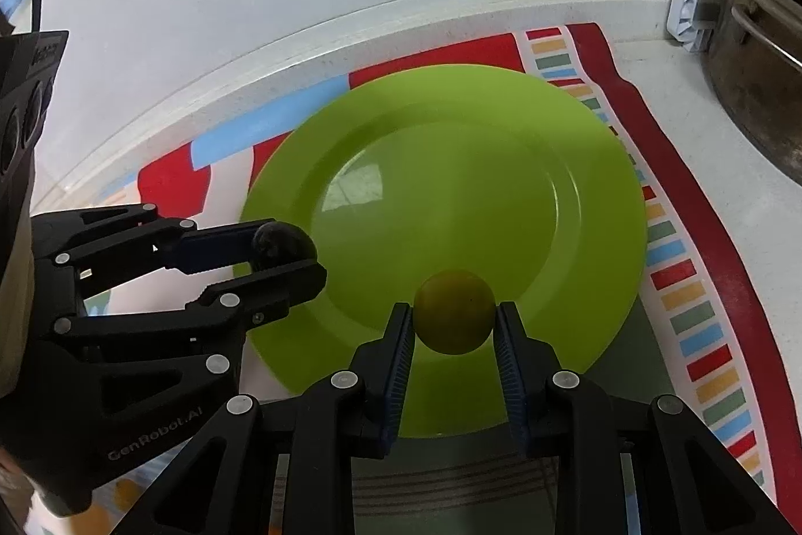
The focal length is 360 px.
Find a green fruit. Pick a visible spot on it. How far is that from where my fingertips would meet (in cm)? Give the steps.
Where the fingertips would meet: pixel (456, 314), depth ≈ 12.9 cm
Green fruit: pixel (453, 305), depth ≈ 10.7 cm
Ahead = object depth - fingertip depth = 10.7 - 12.9 = -2.2 cm
Right of the fingertips ≈ -0.1 cm
Down from the fingertips ≈ -0.9 cm
Straight-line distance = √(ahead² + right² + down²) = √((-2.2)² + (-0.1)² + (-0.9)²) = 2.4 cm
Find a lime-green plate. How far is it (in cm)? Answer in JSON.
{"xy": [482, 170], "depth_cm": 19.6}
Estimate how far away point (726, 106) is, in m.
0.20
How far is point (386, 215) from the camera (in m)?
0.19
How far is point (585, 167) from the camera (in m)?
0.18
